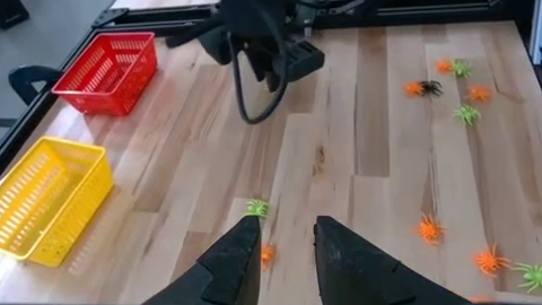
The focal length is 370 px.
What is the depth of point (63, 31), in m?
2.690
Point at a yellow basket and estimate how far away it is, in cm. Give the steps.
Pixel: (31, 218)
Edges: (5, 252), (79, 144)
Apparent size = √((79 − 5)² + (252 − 144)²) = 131 px
Physical size ≈ 15.5 cm
Distance = focal length × physical size / apparent size = 370 × 15.5 / 131 = 43.8 cm
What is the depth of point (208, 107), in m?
0.548
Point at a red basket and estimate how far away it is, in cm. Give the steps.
Pixel: (98, 72)
Edges: (83, 112), (139, 33)
Apparent size = √((139 − 83)² + (112 − 33)²) = 97 px
Physical size ≈ 16.1 cm
Distance = focal length × physical size / apparent size = 370 × 16.1 / 97 = 61.4 cm
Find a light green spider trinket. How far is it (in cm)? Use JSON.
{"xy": [538, 280], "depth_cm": 32.4}
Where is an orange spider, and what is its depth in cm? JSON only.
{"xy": [487, 260], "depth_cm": 34.2}
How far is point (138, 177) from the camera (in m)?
0.485
